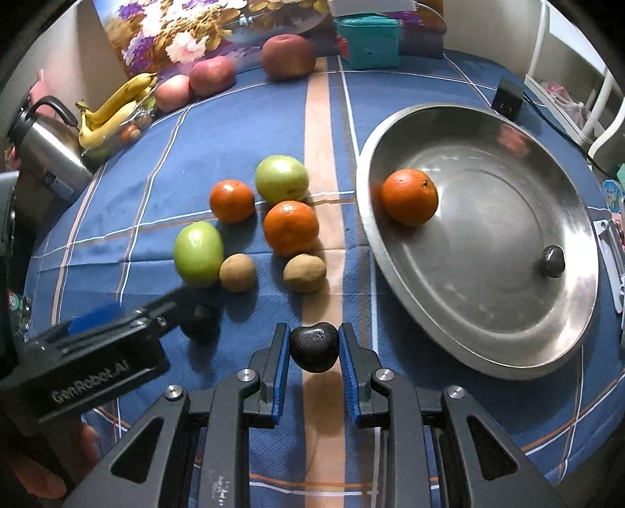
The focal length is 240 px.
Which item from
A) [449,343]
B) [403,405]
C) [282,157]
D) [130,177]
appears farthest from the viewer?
[130,177]

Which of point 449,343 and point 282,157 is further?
point 282,157

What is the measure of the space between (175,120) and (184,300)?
0.32 meters

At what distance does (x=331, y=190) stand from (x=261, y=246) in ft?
0.23

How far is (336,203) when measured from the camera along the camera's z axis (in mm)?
174

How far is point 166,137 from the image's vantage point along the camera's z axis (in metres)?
0.27

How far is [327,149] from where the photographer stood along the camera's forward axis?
193 millimetres

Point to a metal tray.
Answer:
(488, 313)

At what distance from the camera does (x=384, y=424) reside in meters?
0.06

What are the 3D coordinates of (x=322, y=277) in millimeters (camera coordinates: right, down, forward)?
(7, 5, 147)

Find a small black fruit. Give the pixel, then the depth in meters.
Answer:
(314, 348), 0.107 meters

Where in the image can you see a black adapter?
(507, 98)

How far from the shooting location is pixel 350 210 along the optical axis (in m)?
0.17

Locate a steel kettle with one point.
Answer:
(47, 145)

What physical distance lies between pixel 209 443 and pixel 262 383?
0.03 meters

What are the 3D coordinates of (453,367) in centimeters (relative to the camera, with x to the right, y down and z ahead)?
(9.0, 6.3, 12.4)

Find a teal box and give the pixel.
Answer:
[368,37]

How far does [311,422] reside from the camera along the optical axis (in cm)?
12.9

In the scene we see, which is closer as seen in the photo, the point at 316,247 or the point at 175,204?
the point at 316,247

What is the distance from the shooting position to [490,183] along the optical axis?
0.526 ft

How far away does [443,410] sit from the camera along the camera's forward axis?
0.06 meters

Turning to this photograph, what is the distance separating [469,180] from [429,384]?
0.546ft
